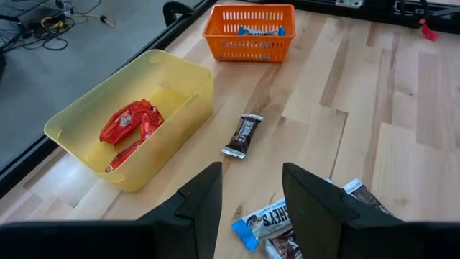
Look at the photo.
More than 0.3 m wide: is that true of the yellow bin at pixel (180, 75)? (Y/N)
N
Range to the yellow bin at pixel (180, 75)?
0.353 m
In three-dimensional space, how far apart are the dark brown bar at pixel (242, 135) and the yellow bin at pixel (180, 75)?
0.136 m
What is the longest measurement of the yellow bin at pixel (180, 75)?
0.196 m
